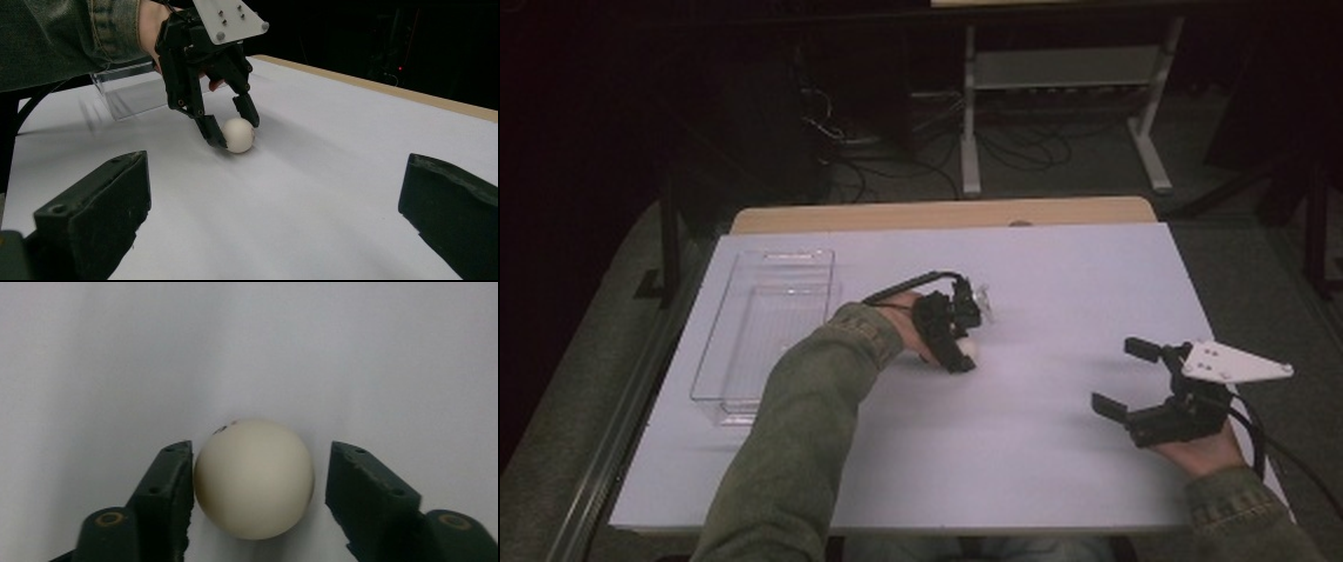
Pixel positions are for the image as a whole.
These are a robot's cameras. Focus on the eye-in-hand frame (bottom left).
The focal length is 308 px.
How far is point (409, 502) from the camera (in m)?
0.065
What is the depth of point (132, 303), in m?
0.137
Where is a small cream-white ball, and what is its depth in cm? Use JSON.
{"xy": [253, 479], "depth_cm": 7.6}
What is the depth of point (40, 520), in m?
0.135
